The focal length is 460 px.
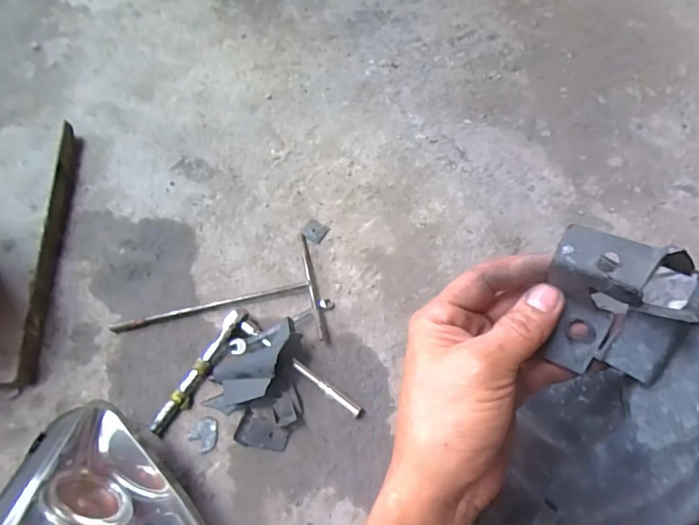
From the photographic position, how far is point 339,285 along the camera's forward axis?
687 mm

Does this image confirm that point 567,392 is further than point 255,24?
No

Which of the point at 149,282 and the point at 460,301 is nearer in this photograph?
the point at 460,301

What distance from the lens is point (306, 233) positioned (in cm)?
72.6

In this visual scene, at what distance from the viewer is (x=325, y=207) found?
0.750 metres

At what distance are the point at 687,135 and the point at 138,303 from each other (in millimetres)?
931

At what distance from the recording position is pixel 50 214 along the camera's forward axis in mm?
724

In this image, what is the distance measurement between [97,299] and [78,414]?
225 mm

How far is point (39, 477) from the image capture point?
0.440 m

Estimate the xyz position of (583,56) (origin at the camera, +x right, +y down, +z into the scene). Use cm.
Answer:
(44.2, -38.9, 87.2)

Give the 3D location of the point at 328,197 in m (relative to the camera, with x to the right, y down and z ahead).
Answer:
(-0.034, -0.107, 0.759)

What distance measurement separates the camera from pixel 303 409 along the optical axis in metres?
0.601

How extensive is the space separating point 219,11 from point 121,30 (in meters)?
0.204

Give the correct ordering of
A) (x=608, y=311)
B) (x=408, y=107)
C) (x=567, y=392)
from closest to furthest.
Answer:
(x=608, y=311)
(x=567, y=392)
(x=408, y=107)

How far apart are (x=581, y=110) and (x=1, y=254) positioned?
0.974 metres

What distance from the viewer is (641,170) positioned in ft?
2.491

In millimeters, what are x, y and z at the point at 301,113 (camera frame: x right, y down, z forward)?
(-88, -270, 834)

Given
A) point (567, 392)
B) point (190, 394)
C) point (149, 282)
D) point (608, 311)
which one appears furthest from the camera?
point (149, 282)

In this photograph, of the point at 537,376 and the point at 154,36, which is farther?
the point at 154,36

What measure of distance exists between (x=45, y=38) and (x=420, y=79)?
2.577 feet

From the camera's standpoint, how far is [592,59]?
86.5 centimetres

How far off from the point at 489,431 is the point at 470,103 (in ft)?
2.409

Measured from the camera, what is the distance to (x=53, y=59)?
93.4 cm
